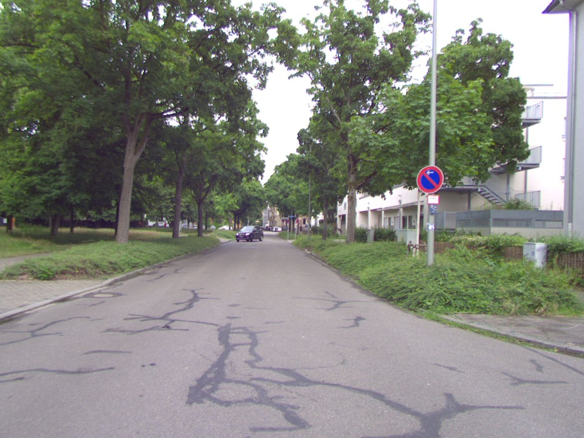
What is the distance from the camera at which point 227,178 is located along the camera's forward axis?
41.4m

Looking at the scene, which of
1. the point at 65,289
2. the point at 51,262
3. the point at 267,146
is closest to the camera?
the point at 65,289

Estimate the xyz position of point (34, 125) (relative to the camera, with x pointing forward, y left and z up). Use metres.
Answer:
(26.61, 16.03, 5.64)

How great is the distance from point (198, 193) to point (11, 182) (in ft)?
58.5

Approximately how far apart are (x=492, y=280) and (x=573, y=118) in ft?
42.7

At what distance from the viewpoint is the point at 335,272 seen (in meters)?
16.1

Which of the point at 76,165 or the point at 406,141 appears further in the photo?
the point at 76,165

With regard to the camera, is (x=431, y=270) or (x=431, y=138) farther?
(x=431, y=138)

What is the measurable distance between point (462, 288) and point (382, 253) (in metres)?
6.91

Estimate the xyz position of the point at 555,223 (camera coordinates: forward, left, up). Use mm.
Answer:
(26064, -13738, -272)

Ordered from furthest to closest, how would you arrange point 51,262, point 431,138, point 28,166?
1. point 28,166
2. point 431,138
3. point 51,262

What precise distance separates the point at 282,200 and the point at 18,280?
53331 mm

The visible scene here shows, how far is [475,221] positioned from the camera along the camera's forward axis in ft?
91.6

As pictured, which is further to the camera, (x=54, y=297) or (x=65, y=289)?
(x=65, y=289)

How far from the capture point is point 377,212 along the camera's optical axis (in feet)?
180

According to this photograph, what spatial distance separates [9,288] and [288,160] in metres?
54.0

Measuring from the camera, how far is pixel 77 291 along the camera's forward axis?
9585 mm

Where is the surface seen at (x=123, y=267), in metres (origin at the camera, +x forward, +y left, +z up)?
(13.52, 5.24, -1.44)

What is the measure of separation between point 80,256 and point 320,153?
986 inches

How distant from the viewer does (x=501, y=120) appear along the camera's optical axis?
23.1m

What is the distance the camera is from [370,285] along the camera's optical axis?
12328 millimetres

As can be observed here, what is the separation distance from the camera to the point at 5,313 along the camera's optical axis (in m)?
6.88

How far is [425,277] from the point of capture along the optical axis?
9.89m
